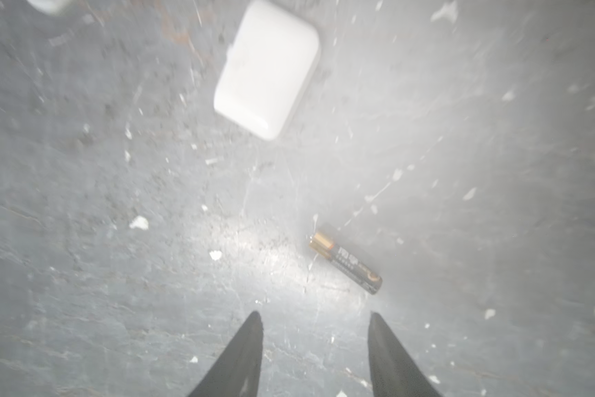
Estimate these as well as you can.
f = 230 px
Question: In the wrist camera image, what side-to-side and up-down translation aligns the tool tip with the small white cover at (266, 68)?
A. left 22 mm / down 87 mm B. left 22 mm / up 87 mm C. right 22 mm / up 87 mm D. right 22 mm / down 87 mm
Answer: B.

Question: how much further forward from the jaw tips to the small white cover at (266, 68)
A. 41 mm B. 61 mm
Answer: B.

